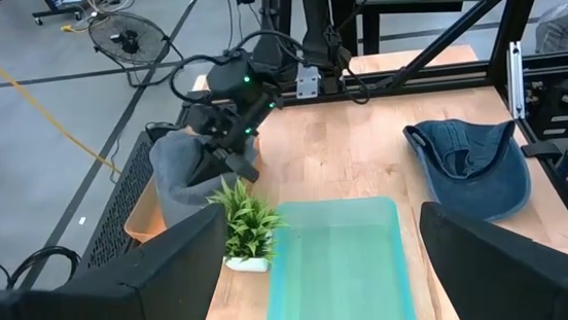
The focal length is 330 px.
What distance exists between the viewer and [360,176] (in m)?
0.631

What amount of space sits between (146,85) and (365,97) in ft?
7.536

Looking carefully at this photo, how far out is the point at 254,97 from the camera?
513mm

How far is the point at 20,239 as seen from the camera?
179.2cm

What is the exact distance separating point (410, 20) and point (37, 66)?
135.96 inches

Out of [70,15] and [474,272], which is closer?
[474,272]

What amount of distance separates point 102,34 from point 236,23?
1.163m

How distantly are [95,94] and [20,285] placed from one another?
5.457 ft

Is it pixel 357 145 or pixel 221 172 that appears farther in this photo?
pixel 357 145

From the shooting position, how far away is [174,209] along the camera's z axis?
57.5 centimetres

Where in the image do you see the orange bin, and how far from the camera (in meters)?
(142, 213), 0.600 meters

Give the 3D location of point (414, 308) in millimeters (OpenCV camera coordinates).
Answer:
(167, 190, 426)

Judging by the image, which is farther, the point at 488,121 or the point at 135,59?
the point at 135,59

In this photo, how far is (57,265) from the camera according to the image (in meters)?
1.597

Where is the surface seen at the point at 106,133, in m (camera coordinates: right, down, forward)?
(-1.222, -0.185, 2.298)

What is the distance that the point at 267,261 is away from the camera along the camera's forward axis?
49.8cm

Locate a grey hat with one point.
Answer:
(178,167)

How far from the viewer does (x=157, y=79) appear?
2.661 meters

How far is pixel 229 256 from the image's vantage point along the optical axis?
468 millimetres
